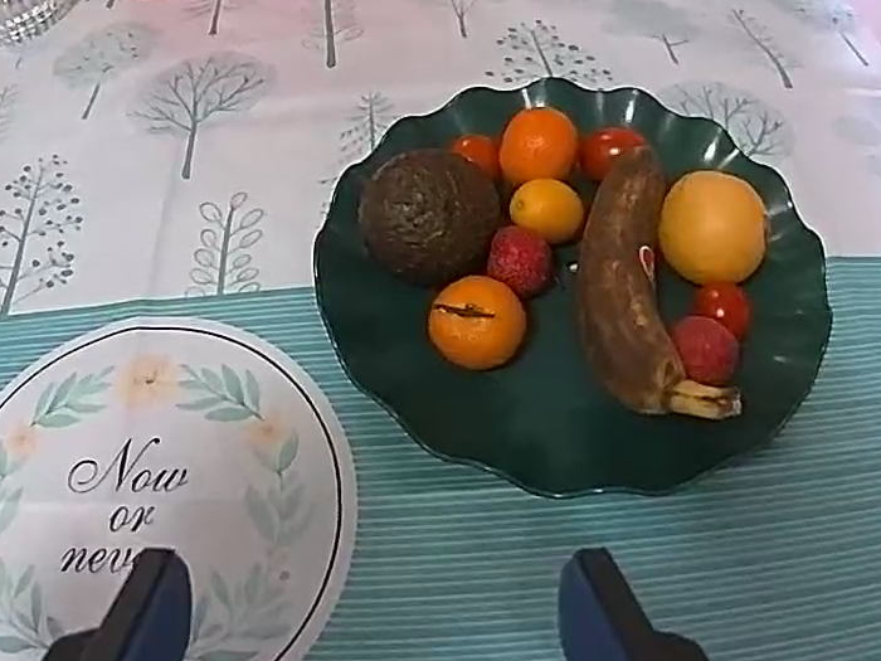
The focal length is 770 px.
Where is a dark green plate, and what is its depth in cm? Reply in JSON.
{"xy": [536, 429], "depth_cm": 30.8}
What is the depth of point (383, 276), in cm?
35.4
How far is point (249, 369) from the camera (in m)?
0.352
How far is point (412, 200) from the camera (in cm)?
31.7
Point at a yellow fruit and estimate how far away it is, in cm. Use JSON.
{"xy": [712, 224], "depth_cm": 31.3}
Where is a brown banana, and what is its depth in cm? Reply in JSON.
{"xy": [618, 285], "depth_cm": 30.5}
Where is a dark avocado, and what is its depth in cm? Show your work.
Position in the image: (429, 215)
Edge pixels: (364, 241), (500, 192)
Apparent span = √((500 − 364)² + (241 − 192)²) = 145 px
Real span ≈ 6.4 cm
Distance = focal length × real span / apparent span = 770 × 6.4 / 145 = 34.0 cm
